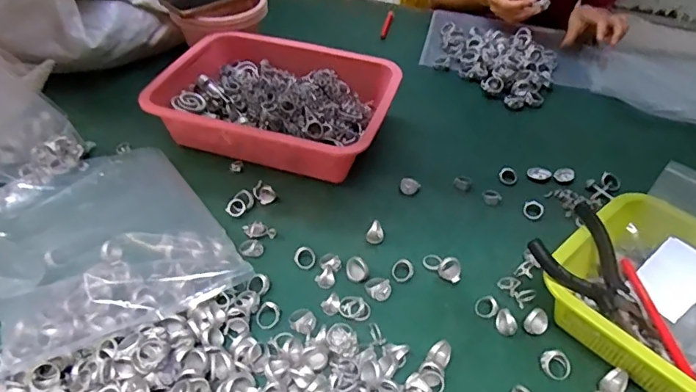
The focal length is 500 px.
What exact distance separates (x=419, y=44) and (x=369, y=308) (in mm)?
582

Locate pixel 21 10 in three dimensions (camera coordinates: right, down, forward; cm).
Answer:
(-46.7, -26.5, 72.2)

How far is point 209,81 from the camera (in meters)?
0.69

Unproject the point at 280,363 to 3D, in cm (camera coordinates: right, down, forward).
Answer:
(-5.9, 14.8, 44.6)

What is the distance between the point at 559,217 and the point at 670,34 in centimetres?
154.7

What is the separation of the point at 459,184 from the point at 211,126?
12.72 inches

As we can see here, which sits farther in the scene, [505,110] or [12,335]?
[505,110]

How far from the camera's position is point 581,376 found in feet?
1.50

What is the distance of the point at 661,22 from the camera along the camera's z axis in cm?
172.2

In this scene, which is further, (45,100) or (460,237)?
(45,100)

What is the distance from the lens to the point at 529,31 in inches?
35.26

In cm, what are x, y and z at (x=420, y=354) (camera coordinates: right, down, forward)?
(6.8, 15.0, 47.6)

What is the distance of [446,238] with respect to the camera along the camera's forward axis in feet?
1.92

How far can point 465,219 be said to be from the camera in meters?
0.61

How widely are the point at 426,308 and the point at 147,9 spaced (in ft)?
2.09

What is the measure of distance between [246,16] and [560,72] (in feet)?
1.73

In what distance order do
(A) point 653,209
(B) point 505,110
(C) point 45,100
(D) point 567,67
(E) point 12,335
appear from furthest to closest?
1. (D) point 567,67
2. (B) point 505,110
3. (C) point 45,100
4. (A) point 653,209
5. (E) point 12,335

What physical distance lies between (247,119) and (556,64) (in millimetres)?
549

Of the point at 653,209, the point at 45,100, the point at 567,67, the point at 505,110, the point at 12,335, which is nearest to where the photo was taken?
the point at 12,335

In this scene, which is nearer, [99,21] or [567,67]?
[99,21]

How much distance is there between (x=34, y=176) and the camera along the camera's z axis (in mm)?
623

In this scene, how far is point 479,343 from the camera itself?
0.48m

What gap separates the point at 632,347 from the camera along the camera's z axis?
43.6 centimetres
